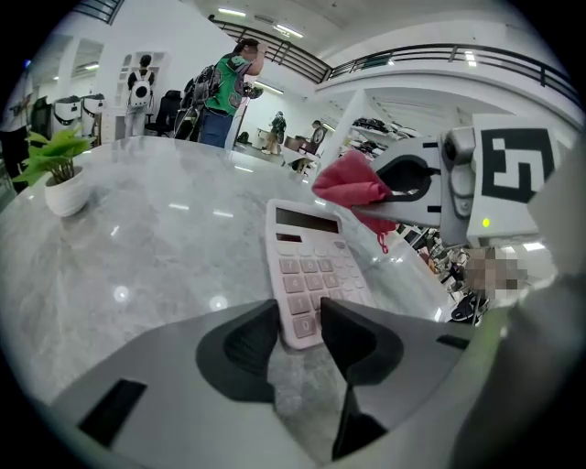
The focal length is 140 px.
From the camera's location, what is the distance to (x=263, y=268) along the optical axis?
13.1cm

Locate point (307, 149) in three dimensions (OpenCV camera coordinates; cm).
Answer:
(15.1, -121.2, 182.4)

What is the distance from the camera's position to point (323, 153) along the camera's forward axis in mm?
2508

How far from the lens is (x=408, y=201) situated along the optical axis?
0.358 feet

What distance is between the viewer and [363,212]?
14.6 cm

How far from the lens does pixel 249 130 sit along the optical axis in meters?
4.147

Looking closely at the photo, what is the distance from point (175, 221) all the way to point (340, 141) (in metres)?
2.892

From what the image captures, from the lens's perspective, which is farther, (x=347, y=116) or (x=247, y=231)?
(x=347, y=116)

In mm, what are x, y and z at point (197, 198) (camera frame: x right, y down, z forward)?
(-138, -48, 164)

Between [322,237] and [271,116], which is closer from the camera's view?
[322,237]

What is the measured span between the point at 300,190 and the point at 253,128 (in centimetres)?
546.3

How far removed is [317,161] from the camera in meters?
1.837

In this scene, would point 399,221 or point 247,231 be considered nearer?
point 399,221

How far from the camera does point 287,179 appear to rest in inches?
16.27

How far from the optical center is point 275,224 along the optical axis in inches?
5.65

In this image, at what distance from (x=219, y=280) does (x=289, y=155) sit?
6.085 feet

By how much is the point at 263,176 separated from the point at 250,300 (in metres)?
0.324
